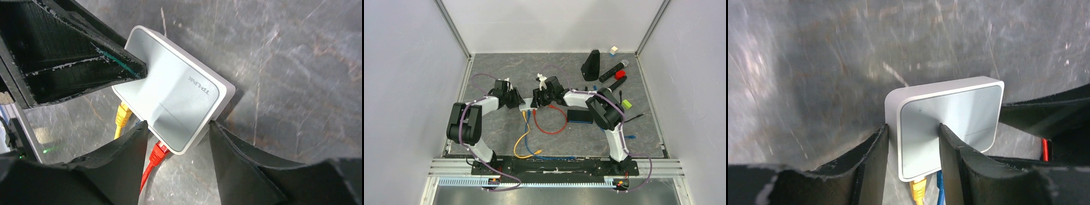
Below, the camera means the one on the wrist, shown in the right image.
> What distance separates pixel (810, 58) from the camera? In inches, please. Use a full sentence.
The camera depth at pixel (810, 58) is 4.5 in.
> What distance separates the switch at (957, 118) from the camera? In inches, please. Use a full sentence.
The camera depth at the switch at (957, 118) is 6.0 in.
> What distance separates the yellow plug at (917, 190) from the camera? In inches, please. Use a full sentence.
The camera depth at the yellow plug at (917, 190) is 6.8 in.
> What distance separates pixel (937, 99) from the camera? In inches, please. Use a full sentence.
The camera depth at pixel (937, 99) is 5.4 in.
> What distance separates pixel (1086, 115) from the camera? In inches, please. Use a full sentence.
The camera depth at pixel (1086, 115) is 6.1 in.
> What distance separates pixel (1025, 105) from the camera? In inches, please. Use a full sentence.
The camera depth at pixel (1025, 105) is 6.8 in.
